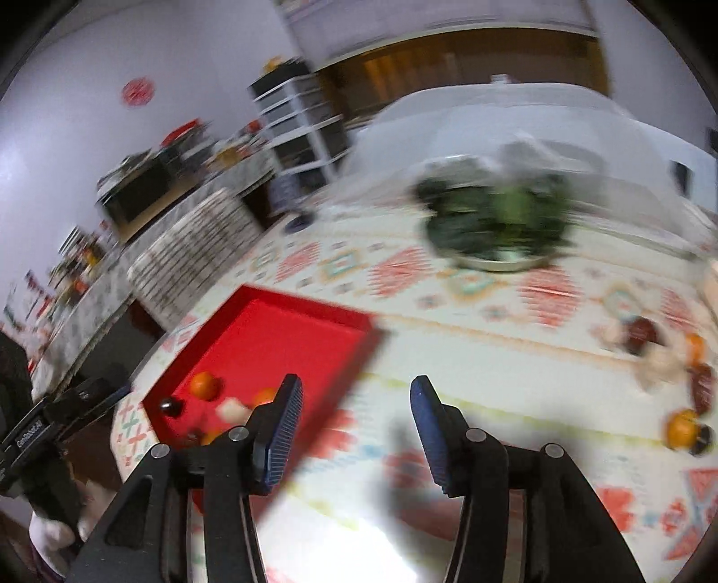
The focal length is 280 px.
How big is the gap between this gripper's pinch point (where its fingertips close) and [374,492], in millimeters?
104

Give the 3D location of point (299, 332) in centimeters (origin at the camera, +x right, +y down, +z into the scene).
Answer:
(-6.3, 2.6, 31.1)

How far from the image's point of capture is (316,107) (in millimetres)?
1180

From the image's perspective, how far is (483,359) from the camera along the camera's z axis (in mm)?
214

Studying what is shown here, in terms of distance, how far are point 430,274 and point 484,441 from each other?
257mm

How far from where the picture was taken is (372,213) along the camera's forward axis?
0.468 m

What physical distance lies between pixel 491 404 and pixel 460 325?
86mm

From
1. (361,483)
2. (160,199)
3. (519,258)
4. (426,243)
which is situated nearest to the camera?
(361,483)

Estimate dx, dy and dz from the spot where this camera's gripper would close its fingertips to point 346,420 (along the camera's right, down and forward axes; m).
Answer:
(-0.008, 0.056, 0.090)

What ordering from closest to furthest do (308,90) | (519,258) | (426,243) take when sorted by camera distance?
(519,258), (426,243), (308,90)

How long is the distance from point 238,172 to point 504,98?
1377mm

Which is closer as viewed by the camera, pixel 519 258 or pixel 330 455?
pixel 330 455

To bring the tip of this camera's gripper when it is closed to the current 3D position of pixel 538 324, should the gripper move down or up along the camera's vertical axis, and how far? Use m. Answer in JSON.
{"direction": "up", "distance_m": 0.023}

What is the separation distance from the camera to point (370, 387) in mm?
235

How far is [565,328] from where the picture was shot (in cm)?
19.9

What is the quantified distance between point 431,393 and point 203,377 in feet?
0.873

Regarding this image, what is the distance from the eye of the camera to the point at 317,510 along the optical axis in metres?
0.168

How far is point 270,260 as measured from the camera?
476 mm

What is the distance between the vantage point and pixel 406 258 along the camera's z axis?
34.8cm

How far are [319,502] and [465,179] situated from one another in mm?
507

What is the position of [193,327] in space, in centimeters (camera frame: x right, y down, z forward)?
(-27.7, 3.0, 41.6)

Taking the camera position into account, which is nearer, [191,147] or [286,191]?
[286,191]

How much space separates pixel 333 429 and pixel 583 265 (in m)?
0.322

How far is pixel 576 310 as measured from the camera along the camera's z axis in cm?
20.5

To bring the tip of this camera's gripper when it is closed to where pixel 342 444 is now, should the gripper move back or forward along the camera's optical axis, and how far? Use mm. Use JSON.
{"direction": "forward", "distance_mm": 74}

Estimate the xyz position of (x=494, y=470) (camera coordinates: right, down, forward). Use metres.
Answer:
(0.037, 0.043, 0.058)

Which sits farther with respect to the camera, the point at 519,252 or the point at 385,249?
the point at 385,249
